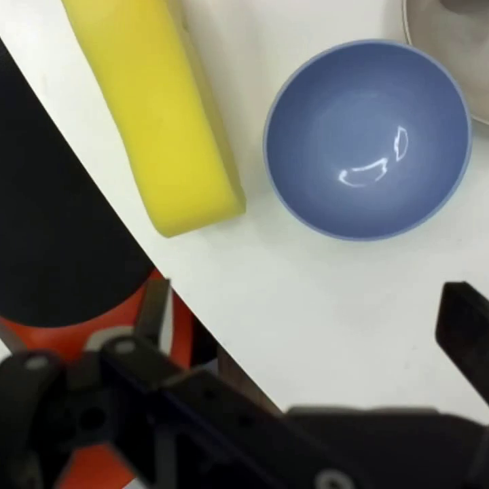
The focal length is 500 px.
Prompt: Can you estimate how wide the blue bowl actually is?
Response: The blue bowl has a width of 150mm.

Prompt: How far away from the viewer does the blue bowl sit?
Response: Seen from the camera, the blue bowl lies at a depth of 435mm.

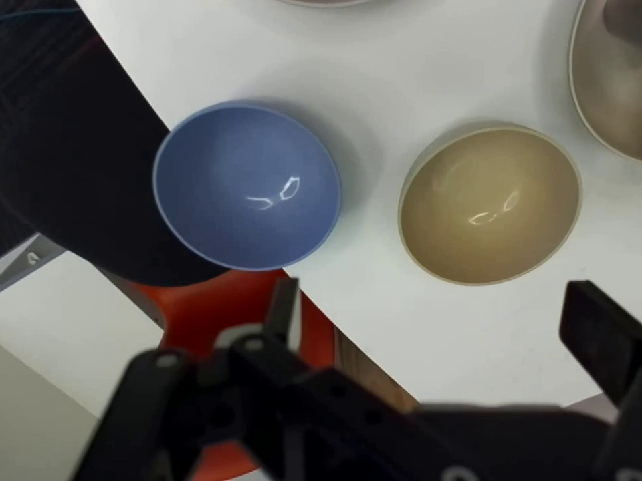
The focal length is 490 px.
Prompt: How far away from the viewer does the blue bowl at [246, 187] sit?
Response: Seen from the camera, the blue bowl at [246, 187] lies at a depth of 459mm.

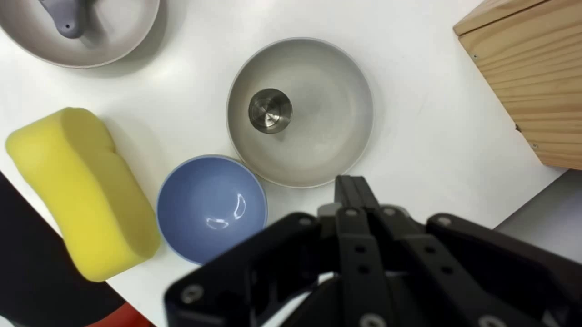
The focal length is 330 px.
Prompt: How far away from the viewer does the blue bowl sit?
Response: Seen from the camera, the blue bowl lies at a depth of 513mm.

